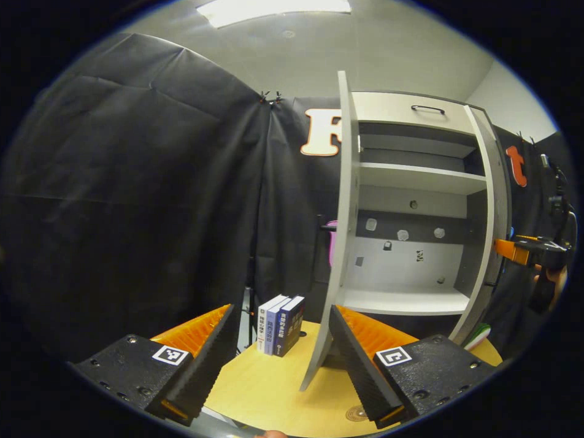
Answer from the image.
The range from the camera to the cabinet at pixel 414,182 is 563mm.
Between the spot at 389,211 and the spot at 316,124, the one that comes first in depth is the spot at 389,211.
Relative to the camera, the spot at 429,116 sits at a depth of 398mm.
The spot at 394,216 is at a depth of 686mm.
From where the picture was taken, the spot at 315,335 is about 770mm away.
